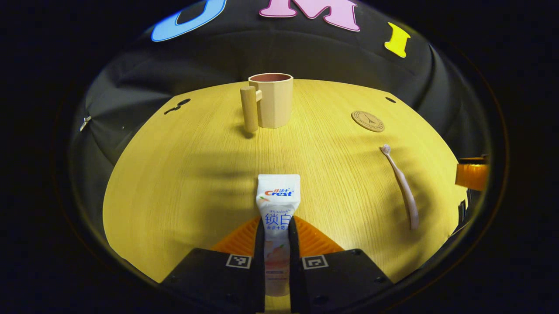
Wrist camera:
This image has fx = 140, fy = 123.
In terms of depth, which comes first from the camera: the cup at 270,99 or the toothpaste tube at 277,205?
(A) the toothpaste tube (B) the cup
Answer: A
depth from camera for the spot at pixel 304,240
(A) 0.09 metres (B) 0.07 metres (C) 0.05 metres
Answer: A
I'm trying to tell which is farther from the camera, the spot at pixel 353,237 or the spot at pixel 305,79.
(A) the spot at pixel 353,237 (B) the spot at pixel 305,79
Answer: B
